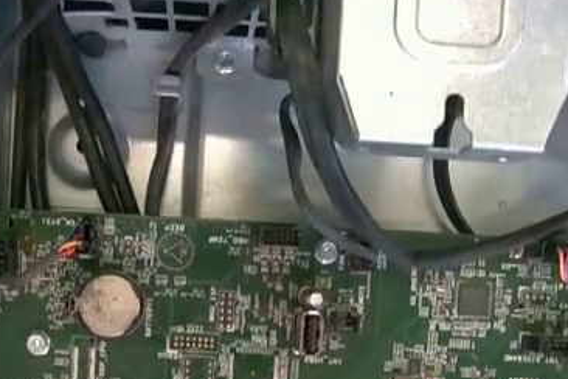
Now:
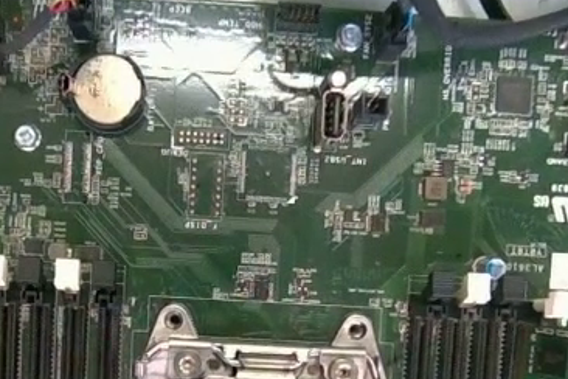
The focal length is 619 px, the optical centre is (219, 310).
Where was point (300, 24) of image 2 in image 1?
[282, 244]
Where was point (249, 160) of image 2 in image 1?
[236, 362]
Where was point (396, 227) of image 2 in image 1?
out of view
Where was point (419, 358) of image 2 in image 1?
out of view
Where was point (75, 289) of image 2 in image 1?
out of view
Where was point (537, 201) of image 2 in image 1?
out of view
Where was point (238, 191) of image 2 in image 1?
out of view
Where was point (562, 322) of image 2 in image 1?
out of view
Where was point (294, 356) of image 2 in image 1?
out of view
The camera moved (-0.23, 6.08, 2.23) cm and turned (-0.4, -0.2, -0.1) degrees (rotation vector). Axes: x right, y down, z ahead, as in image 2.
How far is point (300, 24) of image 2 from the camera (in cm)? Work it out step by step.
Match in image 1: (282, 244)
Lens distortion: small
With the camera's turn undone = (282, 244) rotated by (0.4, 0.2, 0.1) degrees = (284, 240)
Shift in y = 240 − 24 = 216 px
Pixels from centre = 240 − 310 = -70 px
Depth = (focal length × move down − pixels from centre × move ahead) ÷ shift = (619 × 6.08 − (-70) × 2.23) ÷ 216 = (3763.52 − (-156.1)) ÷ 216 = 3919.62 ÷ 216 = 18.1 cm
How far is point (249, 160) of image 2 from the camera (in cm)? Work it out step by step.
Match in image 1: (236, 362)
Lens distortion: small
With the camera's turn undone = (236, 362) rotated by (0.4, 0.2, 0.1) degrees = (238, 358)
Shift in y = 358 − 160 = 198 px
Pixels from centre = 358 − 310 = 48 px
Depth = (focal length × move down − pixels from centre × move ahead) ÷ shift = (619 × 6.08 − 48 × 2.23) ÷ 198 = (3763.52 − 107.04) ÷ 198 = 3656.48 ÷ 198 = 18.5 cm
